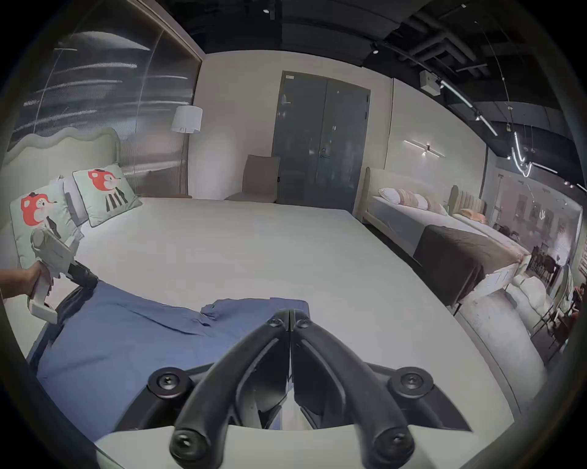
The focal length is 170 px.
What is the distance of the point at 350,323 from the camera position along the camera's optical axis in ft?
1.028

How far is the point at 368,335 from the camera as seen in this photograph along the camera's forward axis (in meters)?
0.284

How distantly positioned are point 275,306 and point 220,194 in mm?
2599

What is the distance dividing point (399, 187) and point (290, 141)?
6.266 ft

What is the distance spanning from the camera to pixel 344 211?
118.2cm

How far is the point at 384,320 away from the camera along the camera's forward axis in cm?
31.7

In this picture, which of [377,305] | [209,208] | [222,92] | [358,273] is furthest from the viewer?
[222,92]

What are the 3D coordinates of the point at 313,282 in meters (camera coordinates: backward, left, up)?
(-0.429, -0.051, -0.120)

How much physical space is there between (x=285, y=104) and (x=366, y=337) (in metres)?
2.841

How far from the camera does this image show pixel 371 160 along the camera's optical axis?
2.540 meters

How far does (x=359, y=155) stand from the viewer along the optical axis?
2506 mm

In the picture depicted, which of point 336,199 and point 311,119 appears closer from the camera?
point 311,119

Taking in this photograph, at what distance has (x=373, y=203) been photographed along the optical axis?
2422 millimetres

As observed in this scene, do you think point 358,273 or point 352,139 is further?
point 352,139

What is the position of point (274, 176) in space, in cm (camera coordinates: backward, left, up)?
(-172.5, 19.9, 61.4)

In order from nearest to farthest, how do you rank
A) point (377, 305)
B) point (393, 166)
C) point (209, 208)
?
point (377, 305) < point (209, 208) < point (393, 166)

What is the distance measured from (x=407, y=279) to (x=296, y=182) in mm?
2388

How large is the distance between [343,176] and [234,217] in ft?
7.568

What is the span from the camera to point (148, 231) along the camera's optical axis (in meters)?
0.556

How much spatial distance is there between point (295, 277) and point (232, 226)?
39.7cm

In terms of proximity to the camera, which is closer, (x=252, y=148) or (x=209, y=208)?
(x=209, y=208)

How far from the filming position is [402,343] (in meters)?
0.258

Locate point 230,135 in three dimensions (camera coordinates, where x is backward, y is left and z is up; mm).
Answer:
(-2214, 941, 1505)
